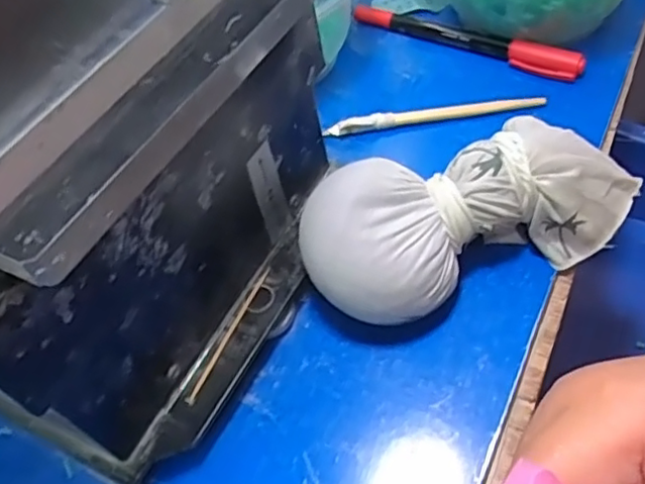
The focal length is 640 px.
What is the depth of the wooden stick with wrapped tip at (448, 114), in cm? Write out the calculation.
Edges: (323, 131), (545, 98)
Actual span across the view: about 11.7 cm
Span in pixels = sqrt((545 - 323)^2 + (131 - 98)^2) = 224 px
Depth = focal length * actual span / span in pixels = 640 * 11.7 / 224 = 33.4 cm
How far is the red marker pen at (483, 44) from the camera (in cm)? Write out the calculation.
Edges: (356, 19), (584, 70)
Actual span across the view: about 13.3 cm
Span in pixels = sqrt((584 - 356)^2 + (70 - 19)^2) = 234 px
Depth = focal length * actual span / span in pixels = 640 * 13.3 / 234 = 36.4 cm
